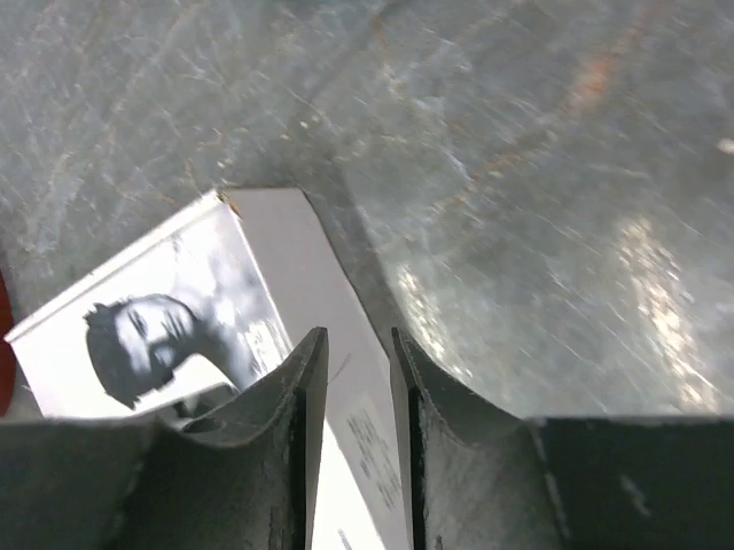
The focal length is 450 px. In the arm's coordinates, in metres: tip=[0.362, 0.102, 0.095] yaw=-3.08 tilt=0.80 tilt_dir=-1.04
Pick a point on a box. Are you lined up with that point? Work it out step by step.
Box: at (250, 249)
Where the gripper would land if it went straight down: (431, 292)
Error right in the picture ~ -0.062 m
Error up in the picture ~ 0.026 m
Picture right, in the arm's axes = (cos(yaw), sin(yaw)) = (cos(-3.08), sin(-3.08)) = (-0.998, -0.062)
Picture up, in the arm's axes = (-sin(yaw), cos(yaw)) = (0.062, -0.998)
Move = error right * picture right + error up * picture up = -0.062 * (-0.998, -0.062) + 0.026 * (0.062, -0.998) = (0.063, -0.022) m
Target = tip + move = (0.362, 0.102) + (0.063, -0.022) = (0.425, 0.080) m
Length of the move = sqrt(0.063**2 + (-0.022)**2) = 0.067 m
Lined up (within 0.02 m)? 0.067 >= 0.02, so no
